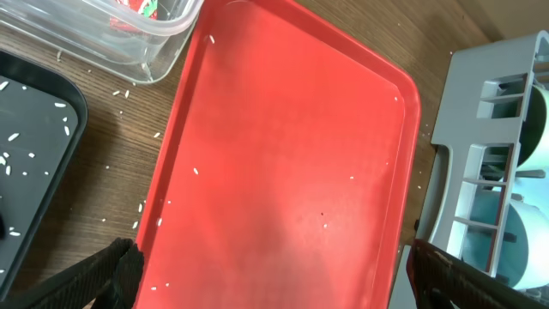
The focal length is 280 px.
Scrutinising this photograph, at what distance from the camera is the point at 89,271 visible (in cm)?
7.1

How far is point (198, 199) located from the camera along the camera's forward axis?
0.243m

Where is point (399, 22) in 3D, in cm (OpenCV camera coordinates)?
(16.8, -18.0, 37.3)

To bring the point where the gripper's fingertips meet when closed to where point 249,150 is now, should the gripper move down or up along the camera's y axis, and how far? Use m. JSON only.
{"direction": "up", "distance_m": 0.039}

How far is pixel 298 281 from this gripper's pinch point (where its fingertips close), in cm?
22.4

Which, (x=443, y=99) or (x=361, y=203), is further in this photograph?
(x=443, y=99)

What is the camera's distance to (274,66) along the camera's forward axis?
10.94 inches

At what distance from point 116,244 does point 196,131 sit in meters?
0.166

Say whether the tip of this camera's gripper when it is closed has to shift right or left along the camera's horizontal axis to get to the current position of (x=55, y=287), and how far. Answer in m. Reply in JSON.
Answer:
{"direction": "left", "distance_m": 0.049}

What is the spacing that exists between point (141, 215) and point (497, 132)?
408 millimetres

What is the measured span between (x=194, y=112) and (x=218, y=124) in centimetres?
2.3

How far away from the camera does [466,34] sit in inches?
17.73

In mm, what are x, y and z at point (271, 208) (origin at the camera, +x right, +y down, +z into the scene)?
(-4, 52, 278)

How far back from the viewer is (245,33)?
0.864 feet

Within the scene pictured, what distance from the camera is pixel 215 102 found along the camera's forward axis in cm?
25.0

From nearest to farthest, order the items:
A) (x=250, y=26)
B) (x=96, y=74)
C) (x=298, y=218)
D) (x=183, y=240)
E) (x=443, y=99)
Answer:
(x=96, y=74), (x=183, y=240), (x=250, y=26), (x=298, y=218), (x=443, y=99)

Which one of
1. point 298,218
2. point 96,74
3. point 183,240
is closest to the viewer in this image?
point 96,74

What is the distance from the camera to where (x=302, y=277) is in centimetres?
29.6

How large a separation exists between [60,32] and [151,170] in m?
0.115

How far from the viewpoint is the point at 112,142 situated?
8.42 inches

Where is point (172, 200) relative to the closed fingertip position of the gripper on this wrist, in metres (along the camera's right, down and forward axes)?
(-0.085, 0.004, 0.138)

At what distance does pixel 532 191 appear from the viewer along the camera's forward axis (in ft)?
1.388

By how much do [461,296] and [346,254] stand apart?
0.897 feet

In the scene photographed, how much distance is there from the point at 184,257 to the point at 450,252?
31.7cm

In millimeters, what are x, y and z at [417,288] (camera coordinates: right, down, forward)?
(46, 43, 89)

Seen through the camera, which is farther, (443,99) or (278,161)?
(443,99)

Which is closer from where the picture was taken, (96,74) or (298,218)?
(96,74)
